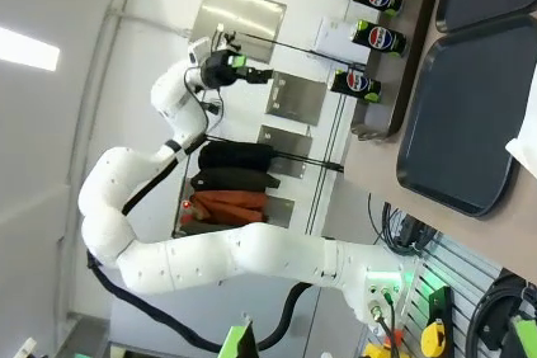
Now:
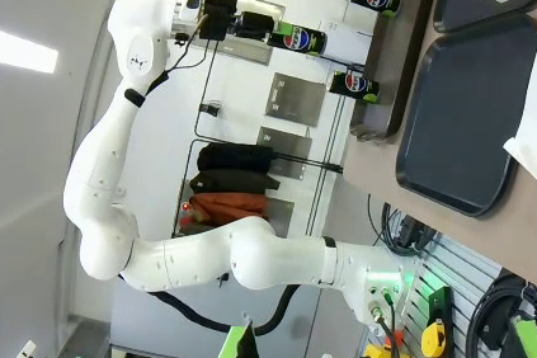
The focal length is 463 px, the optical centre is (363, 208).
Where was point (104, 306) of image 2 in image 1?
[104, 303]
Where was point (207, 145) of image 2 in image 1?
[208, 143]
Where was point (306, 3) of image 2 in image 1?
[307, 1]
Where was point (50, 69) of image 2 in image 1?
[51, 66]
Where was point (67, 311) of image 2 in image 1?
[67, 309]
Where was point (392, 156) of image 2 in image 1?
[393, 156]
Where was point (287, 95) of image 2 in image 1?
[288, 94]
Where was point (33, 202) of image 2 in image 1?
[33, 199]
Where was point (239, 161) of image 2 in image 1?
[239, 160]
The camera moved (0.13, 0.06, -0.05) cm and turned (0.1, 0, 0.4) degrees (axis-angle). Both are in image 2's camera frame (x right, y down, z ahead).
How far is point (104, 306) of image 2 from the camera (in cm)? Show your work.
In image 1: (104, 303)
Lens distortion: too large to triangulate
Estimated depth ≈ 377.9 cm
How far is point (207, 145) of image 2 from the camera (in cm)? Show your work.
In image 1: (208, 143)
Lens distortion: too large to triangulate
Estimated depth ≈ 371.4 cm
